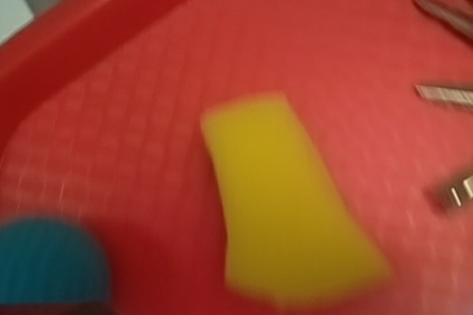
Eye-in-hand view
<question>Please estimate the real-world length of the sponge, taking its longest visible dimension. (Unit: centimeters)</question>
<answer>5.7 cm</answer>
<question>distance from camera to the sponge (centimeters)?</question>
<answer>10.9 cm</answer>
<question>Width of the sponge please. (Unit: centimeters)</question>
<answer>3.2 cm</answer>
